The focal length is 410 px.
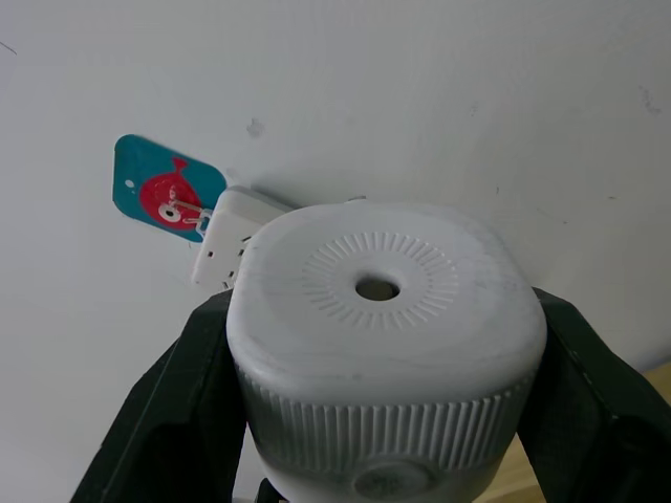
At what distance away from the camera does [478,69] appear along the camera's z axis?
0.210 metres

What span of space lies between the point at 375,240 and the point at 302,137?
6.99 inches

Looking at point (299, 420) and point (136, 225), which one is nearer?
point (299, 420)

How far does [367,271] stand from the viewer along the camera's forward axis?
0.081 meters

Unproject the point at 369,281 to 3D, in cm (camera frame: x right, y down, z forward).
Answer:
(0.7, 0.6, 8.1)

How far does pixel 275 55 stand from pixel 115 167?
0.448 ft

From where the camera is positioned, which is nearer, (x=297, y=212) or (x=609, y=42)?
(x=297, y=212)

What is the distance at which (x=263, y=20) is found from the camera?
0.697ft

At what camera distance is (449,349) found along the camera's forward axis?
62 millimetres

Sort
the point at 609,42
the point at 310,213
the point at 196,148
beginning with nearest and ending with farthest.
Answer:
1. the point at 310,213
2. the point at 609,42
3. the point at 196,148

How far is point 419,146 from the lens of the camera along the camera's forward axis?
24.1cm

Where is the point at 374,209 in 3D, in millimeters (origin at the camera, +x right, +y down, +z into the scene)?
(9, -9, 94)

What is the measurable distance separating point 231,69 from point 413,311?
20.9 centimetres

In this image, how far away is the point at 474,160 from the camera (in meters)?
0.240

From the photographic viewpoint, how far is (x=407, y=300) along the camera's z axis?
0.238 feet

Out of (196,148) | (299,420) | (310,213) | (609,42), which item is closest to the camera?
(299,420)

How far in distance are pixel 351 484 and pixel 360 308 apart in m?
0.031

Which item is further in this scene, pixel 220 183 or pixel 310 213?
pixel 220 183

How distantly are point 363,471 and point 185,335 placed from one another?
38 mm

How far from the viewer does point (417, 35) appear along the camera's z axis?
0.206 meters

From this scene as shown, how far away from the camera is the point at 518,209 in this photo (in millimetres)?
250

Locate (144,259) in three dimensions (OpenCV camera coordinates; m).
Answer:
(-0.150, 0.007, 0.324)

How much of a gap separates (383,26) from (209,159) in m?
0.132
